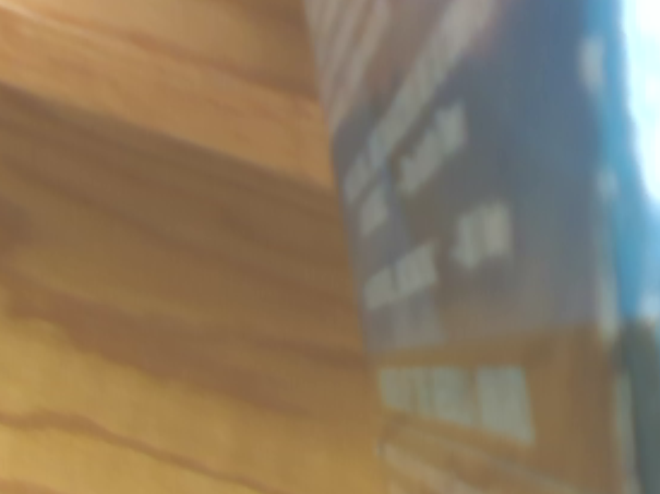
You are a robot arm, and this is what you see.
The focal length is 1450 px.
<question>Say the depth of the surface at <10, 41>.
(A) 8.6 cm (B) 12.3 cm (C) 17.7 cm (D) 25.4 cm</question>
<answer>D</answer>
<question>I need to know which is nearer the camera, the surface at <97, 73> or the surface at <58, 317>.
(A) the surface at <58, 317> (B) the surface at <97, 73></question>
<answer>B</answer>
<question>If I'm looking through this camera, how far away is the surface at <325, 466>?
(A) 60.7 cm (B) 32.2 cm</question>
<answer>A</answer>
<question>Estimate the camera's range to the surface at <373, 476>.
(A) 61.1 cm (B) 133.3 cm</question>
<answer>A</answer>
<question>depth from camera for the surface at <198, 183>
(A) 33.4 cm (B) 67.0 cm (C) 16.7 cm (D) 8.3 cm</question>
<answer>B</answer>
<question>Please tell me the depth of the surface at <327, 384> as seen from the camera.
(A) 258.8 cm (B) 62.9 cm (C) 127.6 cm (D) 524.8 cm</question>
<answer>B</answer>
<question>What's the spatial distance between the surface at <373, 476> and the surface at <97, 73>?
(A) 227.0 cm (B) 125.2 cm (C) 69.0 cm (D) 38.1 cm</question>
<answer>D</answer>
